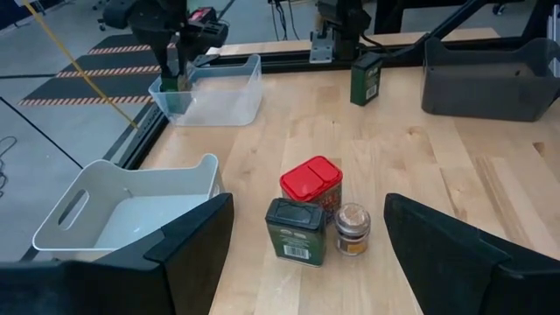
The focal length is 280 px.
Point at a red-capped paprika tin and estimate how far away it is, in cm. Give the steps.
Location: (311, 183)
Edges: (292, 169), (340, 199)
Span in pixels = √((340 − 292)² + (199 − 169)²) = 57 px
Actual span ≈ 7.0 cm
Distance = focal length × actual span ÷ span in pixels = 280 × 7.0 ÷ 57 = 34.4 cm
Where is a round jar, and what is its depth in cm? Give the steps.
Location: (353, 221)
Edges: (337, 229), (369, 229)
Span in pixels = 369 − 337 = 32 px
Actual span ≈ 3.4 cm
Distance = focal length × actual span ÷ span in pixels = 280 × 3.4 ÷ 32 = 29.8 cm
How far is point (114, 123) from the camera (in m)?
2.172
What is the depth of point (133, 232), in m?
0.392
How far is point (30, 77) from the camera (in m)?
3.020
